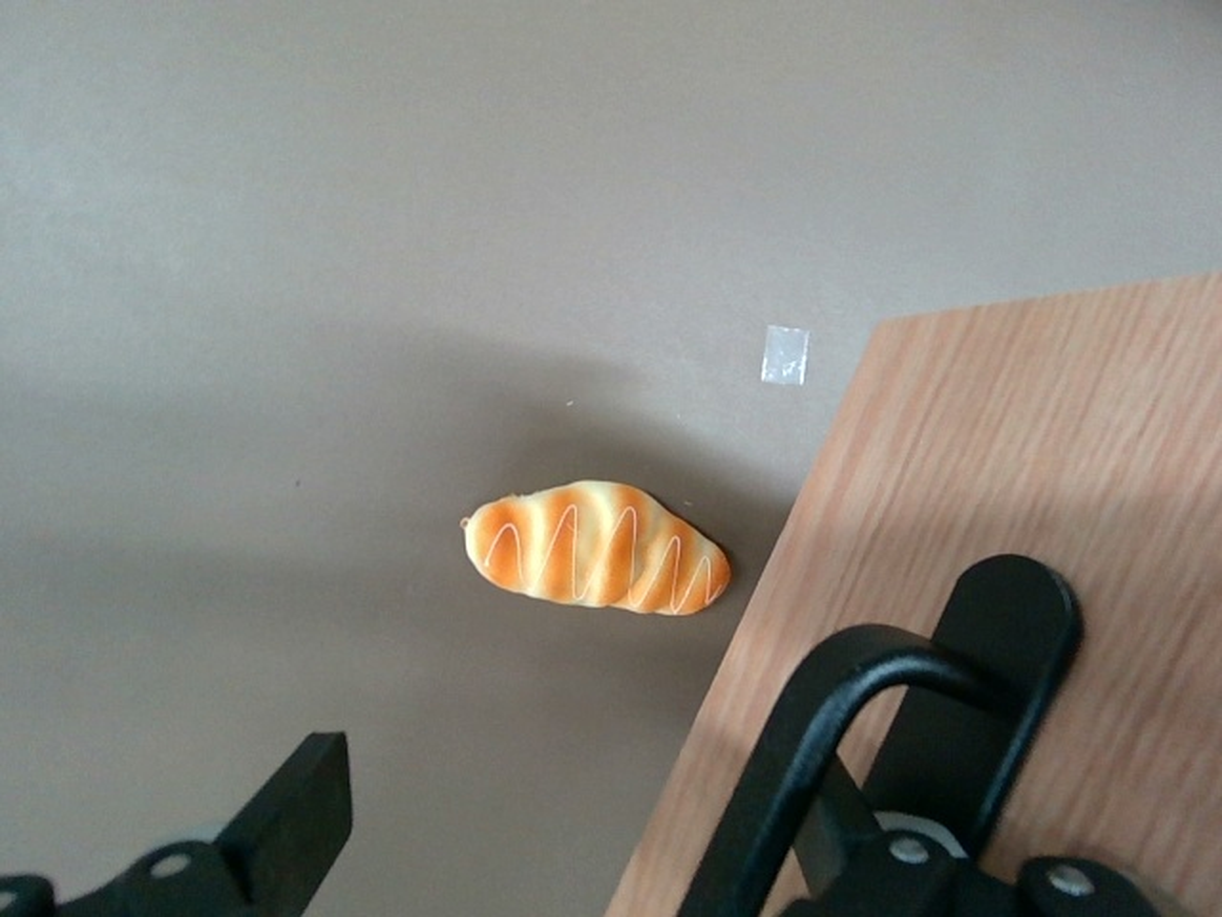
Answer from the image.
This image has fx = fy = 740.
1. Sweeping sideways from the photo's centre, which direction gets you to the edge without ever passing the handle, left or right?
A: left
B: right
A
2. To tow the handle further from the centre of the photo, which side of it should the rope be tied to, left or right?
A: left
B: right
B
